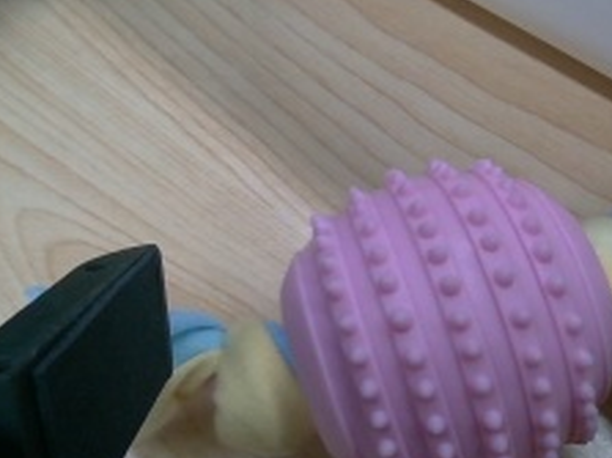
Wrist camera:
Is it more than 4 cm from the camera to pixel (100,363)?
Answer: yes
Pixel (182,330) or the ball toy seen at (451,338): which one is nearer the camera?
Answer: ball toy seen at (451,338)
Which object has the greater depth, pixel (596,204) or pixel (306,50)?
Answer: pixel (306,50)
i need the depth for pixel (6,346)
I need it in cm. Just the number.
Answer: 6.7
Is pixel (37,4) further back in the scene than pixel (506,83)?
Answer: yes
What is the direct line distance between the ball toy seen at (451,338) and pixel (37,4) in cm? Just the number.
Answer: 18.5
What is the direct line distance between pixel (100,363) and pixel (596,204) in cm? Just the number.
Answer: 12.1
